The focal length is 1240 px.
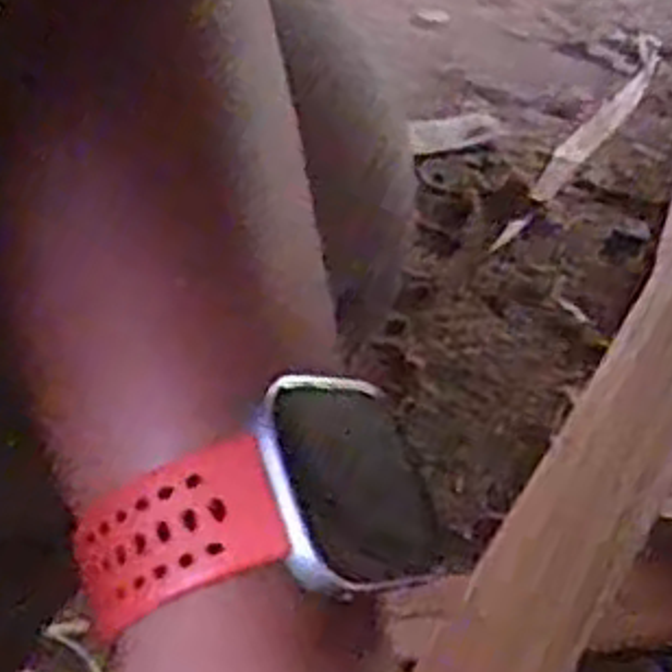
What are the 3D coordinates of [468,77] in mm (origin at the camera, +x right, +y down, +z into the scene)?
(126, -247, 1206)

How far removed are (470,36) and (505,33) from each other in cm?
3.5

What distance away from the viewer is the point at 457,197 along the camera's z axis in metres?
1.067

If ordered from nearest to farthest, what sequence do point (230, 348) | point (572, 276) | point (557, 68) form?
point (230, 348) → point (572, 276) → point (557, 68)

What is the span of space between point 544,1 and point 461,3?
0.085 meters

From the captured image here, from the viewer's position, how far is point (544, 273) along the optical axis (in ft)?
3.114

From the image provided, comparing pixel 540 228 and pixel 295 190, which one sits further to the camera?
pixel 540 228

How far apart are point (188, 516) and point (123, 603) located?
21 mm

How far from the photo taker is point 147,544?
21.1 centimetres

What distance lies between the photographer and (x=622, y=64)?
1.193 metres

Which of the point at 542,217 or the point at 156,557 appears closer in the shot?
the point at 156,557

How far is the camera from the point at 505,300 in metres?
0.945

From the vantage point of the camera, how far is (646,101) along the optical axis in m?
1.136

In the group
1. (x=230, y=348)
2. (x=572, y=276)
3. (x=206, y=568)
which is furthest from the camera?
(x=572, y=276)

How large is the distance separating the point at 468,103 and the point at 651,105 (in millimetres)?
163

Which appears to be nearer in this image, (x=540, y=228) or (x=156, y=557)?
(x=156, y=557)

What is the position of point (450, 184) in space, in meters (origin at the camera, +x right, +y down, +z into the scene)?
(0.097, -0.129, 1.068)

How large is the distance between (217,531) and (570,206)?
84.7cm

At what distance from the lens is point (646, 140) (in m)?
1.086

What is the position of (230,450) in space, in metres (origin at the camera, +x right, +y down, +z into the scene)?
(-0.018, 0.020, 0.211)

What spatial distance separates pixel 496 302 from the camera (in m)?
0.948

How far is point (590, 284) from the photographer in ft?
3.055

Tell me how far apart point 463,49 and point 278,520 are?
1.106m
